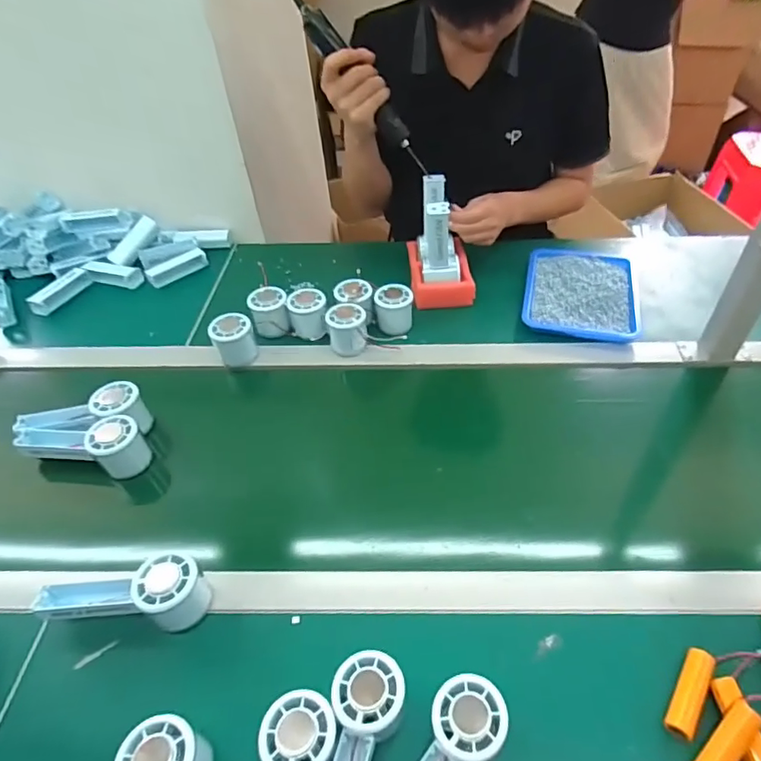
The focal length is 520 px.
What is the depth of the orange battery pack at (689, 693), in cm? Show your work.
Endpoints: (705, 650), (677, 734)
Actual size ≈ 7.6 cm
Size in the image = sqrt((705 - 677)^2 + (734 - 650)^2) = 89 px
Depth = focal length * actual size / size in the image = 520 * 7.6 / 89 = 44.4 cm
